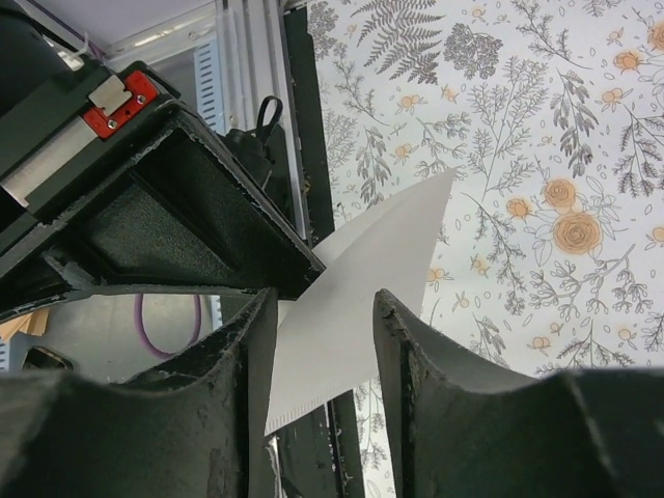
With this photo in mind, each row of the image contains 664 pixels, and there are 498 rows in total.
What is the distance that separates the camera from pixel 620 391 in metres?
0.033

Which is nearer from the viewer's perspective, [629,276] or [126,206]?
[126,206]

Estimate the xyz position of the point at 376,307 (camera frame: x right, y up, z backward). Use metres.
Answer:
(0.014, -0.018, -0.128)

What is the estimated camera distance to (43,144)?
0.106 meters

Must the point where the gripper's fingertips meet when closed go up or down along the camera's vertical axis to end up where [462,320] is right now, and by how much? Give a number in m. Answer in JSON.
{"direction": "down", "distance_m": 0.050}

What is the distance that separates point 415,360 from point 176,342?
45.9 cm

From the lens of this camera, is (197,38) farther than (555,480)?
Yes

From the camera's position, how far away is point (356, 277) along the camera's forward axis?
16.2 centimetres

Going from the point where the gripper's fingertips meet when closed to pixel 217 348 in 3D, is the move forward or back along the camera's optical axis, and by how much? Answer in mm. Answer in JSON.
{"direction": "back", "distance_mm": 59}

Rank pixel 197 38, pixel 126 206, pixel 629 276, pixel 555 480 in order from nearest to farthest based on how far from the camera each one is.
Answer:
pixel 555 480 < pixel 126 206 < pixel 629 276 < pixel 197 38

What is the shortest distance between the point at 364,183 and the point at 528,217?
0.170 m

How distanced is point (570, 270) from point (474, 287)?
86mm

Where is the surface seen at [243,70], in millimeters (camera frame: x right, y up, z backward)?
(-113, 233, -523)

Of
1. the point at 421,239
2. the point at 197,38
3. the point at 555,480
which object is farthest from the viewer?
the point at 197,38

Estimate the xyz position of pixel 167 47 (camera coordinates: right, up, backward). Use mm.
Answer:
(-231, 289, -573)

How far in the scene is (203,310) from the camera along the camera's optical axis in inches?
18.97

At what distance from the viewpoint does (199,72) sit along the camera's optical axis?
547 mm

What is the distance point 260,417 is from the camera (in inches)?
4.09

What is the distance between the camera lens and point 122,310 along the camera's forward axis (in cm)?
51.9

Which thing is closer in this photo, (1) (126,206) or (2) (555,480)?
(2) (555,480)

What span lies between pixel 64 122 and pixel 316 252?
90mm

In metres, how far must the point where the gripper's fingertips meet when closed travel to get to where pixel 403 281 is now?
0.048

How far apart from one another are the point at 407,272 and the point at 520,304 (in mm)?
249

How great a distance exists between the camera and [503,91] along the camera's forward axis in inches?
16.41

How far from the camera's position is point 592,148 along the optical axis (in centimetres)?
38.2

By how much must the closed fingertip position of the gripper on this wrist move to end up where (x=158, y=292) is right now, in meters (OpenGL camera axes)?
(-0.057, 0.003, 0.011)

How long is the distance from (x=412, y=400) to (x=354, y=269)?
87 millimetres
